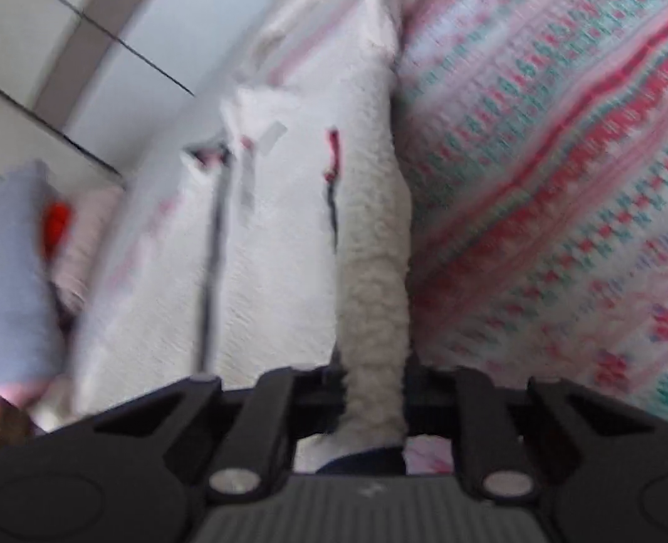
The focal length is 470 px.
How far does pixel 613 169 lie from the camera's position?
0.184 m

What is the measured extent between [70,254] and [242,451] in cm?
146.8

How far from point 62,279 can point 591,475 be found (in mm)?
1442

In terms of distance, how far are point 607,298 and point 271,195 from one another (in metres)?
0.348

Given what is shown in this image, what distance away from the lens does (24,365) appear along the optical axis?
39.68 inches

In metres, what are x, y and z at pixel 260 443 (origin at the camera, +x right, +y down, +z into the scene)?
(-0.012, 0.027, 0.070)

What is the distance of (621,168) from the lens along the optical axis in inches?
7.14

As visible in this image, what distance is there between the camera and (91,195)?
1.517 meters

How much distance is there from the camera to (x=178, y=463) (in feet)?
0.222

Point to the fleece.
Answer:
(371, 272)

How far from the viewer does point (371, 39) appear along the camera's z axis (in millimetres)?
384

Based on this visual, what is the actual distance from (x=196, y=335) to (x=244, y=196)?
0.176m

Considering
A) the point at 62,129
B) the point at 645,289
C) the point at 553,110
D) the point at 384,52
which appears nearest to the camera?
the point at 645,289

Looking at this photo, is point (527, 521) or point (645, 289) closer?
point (527, 521)

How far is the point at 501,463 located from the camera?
0.061 metres

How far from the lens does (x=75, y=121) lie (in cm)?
232.0

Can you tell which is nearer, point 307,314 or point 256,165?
point 307,314

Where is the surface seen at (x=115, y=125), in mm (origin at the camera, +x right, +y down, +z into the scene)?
(-1269, -811, 2373)
